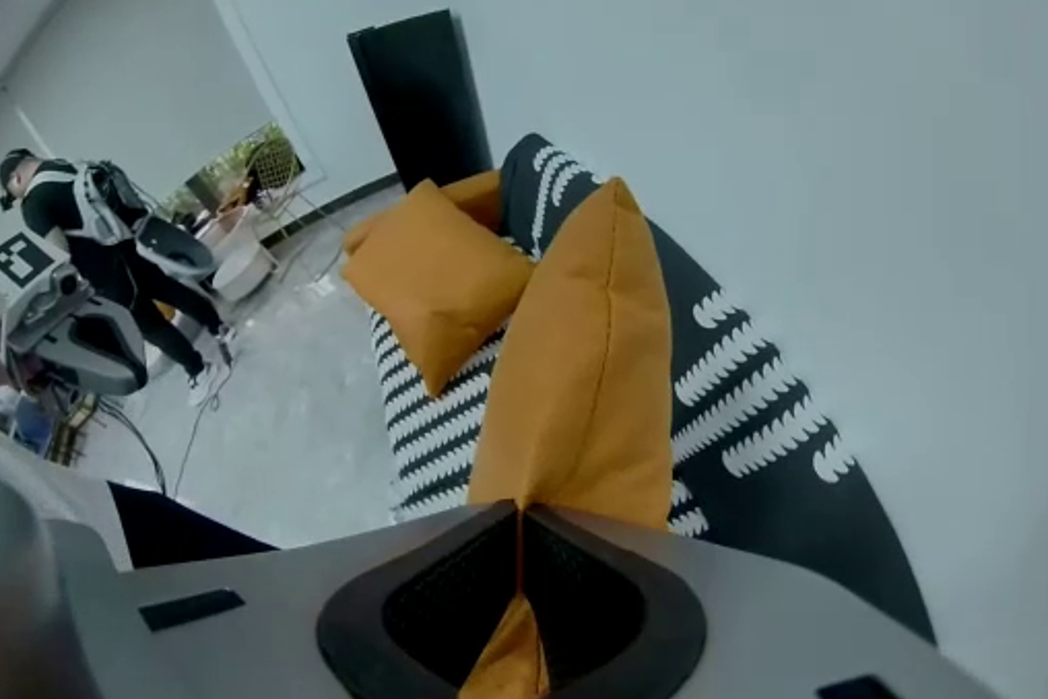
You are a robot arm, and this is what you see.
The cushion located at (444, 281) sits 64.9 centimeters from the camera.
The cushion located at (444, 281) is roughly 30.3 centimeters across.
